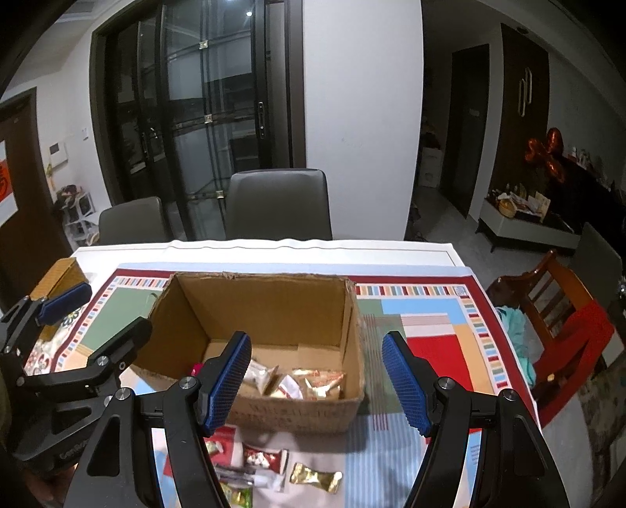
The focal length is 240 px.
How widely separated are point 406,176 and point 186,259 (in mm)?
1143

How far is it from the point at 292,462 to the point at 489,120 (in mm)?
2799

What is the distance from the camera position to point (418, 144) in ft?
3.494

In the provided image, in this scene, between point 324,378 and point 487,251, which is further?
point 487,251

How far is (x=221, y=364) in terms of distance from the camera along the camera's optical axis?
0.087m

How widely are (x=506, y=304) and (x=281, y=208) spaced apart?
2.712 feet

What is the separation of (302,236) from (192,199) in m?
1.088

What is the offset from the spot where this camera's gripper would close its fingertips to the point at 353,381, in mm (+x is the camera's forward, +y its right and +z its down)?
(85, 34, 72)

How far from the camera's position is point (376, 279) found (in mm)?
498

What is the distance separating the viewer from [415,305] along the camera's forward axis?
435 millimetres

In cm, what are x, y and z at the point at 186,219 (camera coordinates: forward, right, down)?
(153.9, -94.2, -35.6)

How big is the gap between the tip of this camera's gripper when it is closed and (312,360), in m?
0.230

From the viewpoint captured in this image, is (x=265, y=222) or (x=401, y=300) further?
(x=265, y=222)

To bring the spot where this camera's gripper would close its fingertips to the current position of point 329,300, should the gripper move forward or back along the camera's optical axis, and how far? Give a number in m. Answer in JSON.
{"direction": "forward", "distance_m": 0.164}

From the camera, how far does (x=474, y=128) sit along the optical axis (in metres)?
1.929

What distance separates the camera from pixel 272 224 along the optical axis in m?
0.845

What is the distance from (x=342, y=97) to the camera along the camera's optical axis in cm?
94.8

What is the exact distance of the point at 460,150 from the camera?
235.9 cm

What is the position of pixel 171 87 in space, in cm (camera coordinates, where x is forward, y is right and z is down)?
(95.4, -89.0, -111.5)

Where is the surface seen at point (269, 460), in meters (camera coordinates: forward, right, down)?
(0.215, -0.056, 0.226)

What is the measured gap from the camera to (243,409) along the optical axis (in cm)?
19.0

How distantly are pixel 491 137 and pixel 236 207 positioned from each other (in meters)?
2.379

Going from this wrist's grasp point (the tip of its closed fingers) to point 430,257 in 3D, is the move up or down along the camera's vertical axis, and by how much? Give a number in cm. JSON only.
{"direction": "up", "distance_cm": 6.6}

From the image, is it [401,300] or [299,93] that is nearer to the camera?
[401,300]

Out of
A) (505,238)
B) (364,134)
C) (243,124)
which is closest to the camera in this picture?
(364,134)

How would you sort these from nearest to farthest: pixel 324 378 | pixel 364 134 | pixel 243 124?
1. pixel 324 378
2. pixel 364 134
3. pixel 243 124

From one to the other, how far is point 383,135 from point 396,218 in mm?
499
